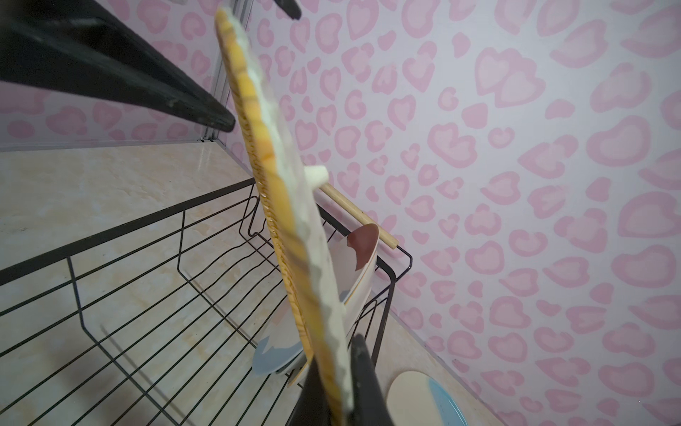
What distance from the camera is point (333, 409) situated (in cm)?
6.3

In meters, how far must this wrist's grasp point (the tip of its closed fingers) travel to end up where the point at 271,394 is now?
0.34

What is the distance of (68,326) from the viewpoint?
293 mm

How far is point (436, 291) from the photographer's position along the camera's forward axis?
565mm

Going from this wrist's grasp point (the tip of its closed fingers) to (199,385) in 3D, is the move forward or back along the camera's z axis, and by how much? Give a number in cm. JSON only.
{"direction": "forward", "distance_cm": 22.2}

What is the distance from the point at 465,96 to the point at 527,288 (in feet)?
1.23

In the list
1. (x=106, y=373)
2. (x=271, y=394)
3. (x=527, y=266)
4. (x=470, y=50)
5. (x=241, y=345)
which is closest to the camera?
(x=106, y=373)

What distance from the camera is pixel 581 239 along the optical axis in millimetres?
420

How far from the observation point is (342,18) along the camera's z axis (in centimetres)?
51.7

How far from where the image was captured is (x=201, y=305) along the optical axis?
38.8 centimetres

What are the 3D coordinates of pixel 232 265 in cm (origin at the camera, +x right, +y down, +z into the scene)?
(-20.7, 9.3, 46.8)

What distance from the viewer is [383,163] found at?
55.1 centimetres

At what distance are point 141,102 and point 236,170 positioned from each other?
63.1 centimetres

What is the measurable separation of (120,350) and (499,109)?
0.68 metres

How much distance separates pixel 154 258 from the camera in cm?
40.1

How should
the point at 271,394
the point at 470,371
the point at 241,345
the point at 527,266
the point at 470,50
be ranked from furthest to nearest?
1. the point at 470,371
2. the point at 527,266
3. the point at 470,50
4. the point at 241,345
5. the point at 271,394

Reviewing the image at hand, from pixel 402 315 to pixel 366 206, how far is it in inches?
11.21

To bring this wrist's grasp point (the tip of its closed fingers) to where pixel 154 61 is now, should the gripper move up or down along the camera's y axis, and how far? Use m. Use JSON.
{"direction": "up", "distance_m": 0.115}

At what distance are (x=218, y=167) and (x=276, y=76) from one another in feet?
0.90

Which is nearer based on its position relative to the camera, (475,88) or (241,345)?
(241,345)

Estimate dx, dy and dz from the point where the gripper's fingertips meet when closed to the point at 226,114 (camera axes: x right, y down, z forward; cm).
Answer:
(-5.4, -9.7, 2.3)

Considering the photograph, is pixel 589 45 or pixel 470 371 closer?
pixel 589 45

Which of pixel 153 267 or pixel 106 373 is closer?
pixel 106 373

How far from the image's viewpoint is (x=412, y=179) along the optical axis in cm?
53.0

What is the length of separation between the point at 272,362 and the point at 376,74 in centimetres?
52.7

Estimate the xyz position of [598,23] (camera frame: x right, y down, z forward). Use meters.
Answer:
(0.391, -0.269, 0.358)

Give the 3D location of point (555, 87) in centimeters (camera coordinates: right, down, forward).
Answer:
(36.1, -19.7, 39.4)
